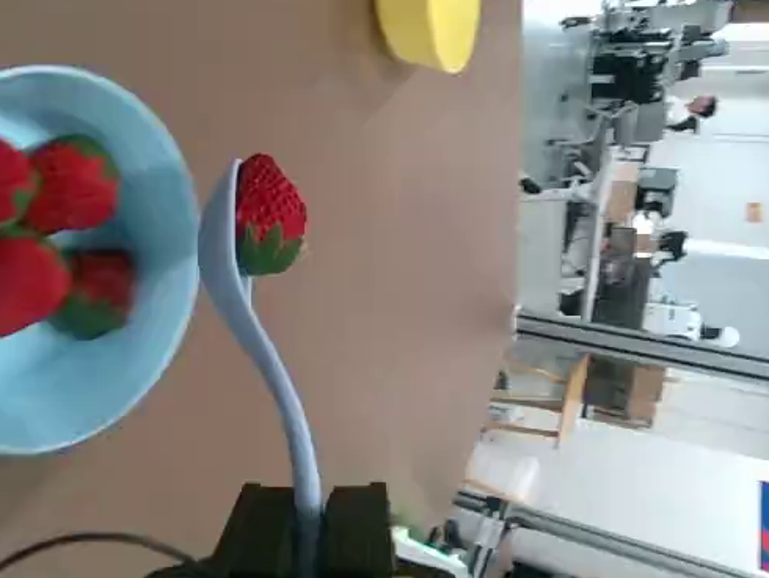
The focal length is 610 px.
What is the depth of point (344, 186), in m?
0.444
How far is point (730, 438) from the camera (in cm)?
452.6
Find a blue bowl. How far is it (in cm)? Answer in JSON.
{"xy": [29, 393], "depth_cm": 21.2}
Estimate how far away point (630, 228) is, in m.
2.642
